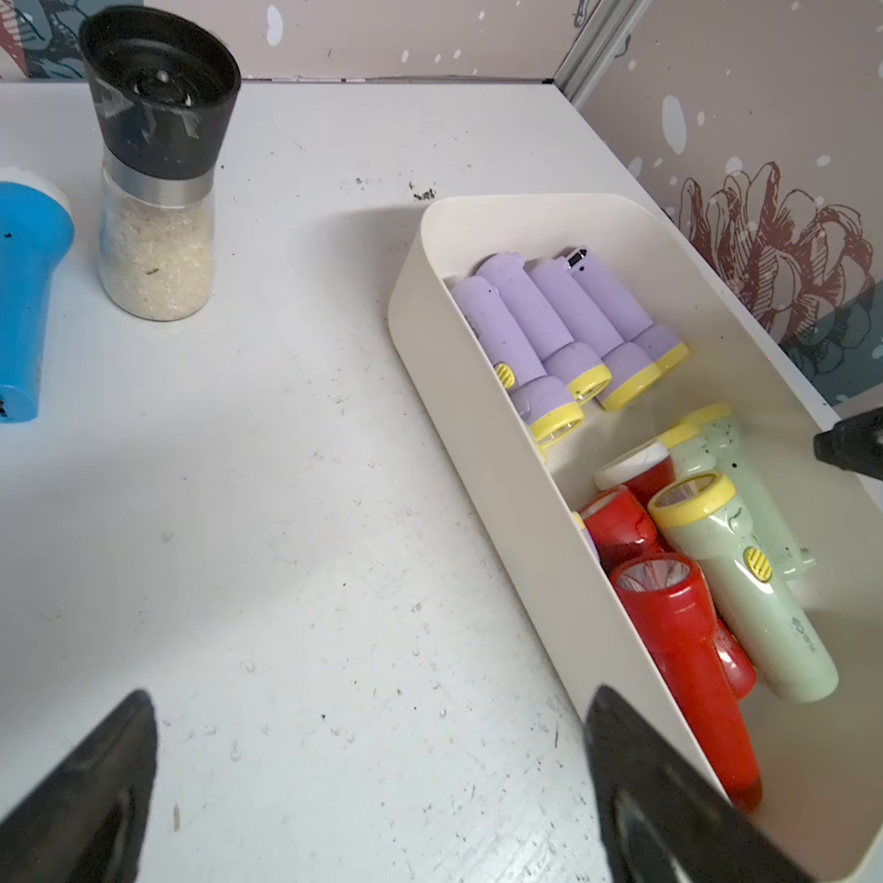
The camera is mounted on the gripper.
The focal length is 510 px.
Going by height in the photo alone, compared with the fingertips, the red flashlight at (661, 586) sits higher.
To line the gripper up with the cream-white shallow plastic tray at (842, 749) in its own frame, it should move 0.255 m right and 0.183 m down.
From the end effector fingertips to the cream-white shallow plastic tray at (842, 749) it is 0.331 m.
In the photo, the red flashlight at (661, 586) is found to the right of the gripper.
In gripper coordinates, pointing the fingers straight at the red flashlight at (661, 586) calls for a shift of 0.151 m right and 0.102 m down.
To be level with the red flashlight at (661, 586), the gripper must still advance 0.135 m.
